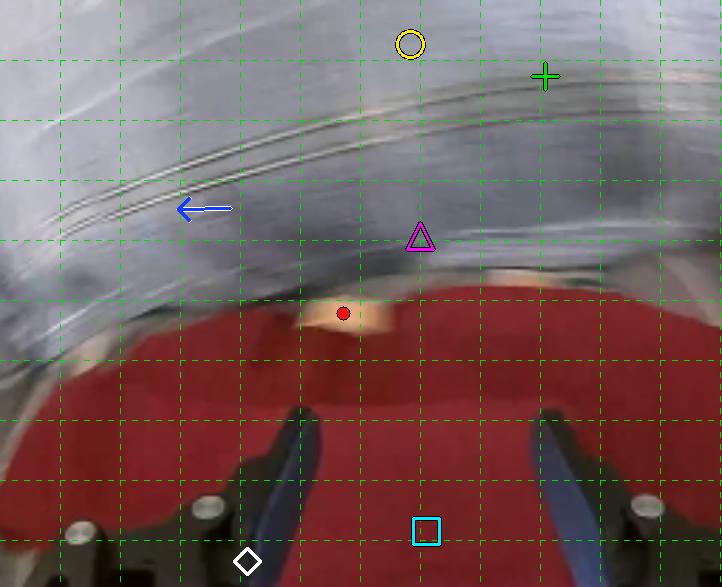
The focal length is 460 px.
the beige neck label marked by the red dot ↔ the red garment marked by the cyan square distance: 138 mm
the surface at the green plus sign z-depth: 201 mm
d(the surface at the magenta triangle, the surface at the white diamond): 228 mm
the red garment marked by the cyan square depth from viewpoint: 147 mm
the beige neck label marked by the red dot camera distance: 260 mm
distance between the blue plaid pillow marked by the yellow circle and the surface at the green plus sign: 72 mm
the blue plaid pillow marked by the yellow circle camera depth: 212 mm
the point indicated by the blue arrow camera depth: 288 mm
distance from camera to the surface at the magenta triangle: 273 mm
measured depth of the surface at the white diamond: 67 mm
